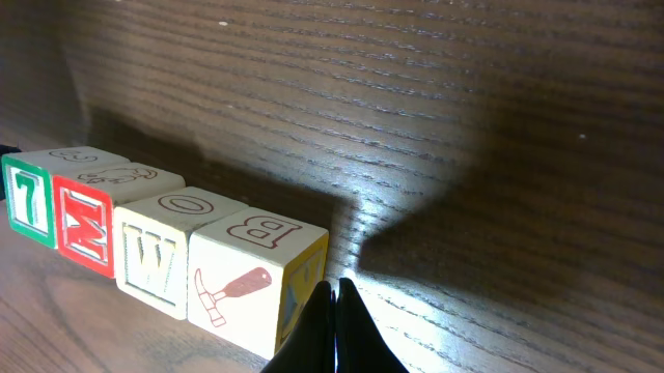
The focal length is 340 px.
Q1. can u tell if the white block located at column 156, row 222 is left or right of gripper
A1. Relative to the gripper, the white block located at column 156, row 222 is on the left.

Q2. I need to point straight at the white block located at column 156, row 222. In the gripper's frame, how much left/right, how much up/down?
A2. In gripper coordinates, pointing the fingers straight at the white block located at column 156, row 222 calls for a shift of 4.7 centimetres left and 2.4 centimetres up.

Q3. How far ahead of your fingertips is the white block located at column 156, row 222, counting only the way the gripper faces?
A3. The gripper's remaining advance to be level with the white block located at column 156, row 222 is 0.7 centimetres.

